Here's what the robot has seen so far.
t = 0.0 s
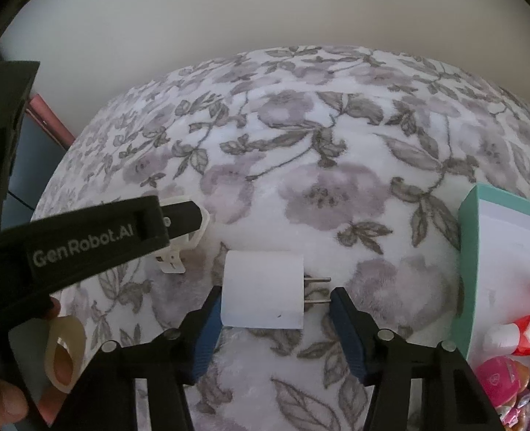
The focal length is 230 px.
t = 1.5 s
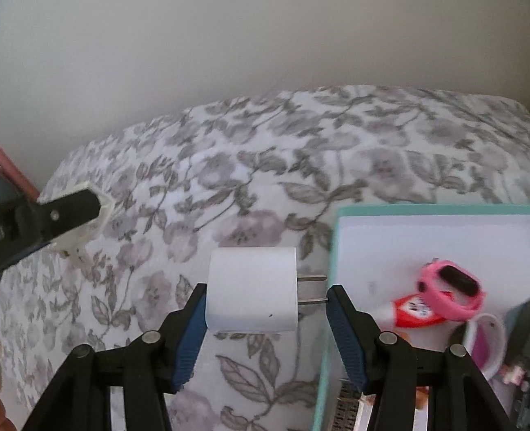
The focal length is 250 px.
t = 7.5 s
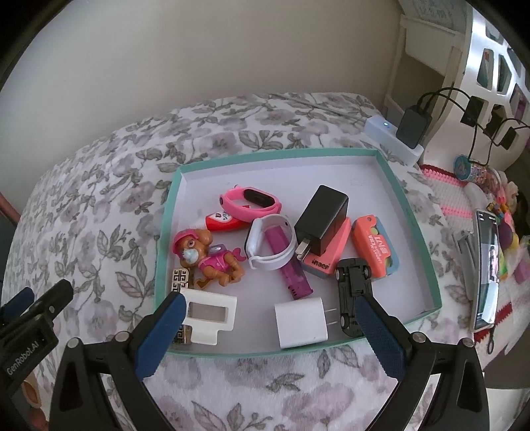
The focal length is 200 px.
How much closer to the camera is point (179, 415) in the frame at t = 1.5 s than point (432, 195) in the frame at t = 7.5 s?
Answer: 0.080 metres
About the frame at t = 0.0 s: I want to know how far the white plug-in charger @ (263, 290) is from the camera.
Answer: 0.105 metres
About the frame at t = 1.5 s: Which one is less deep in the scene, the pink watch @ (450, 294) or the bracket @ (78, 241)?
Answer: the bracket
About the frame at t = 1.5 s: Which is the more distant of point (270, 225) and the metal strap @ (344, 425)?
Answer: point (270, 225)
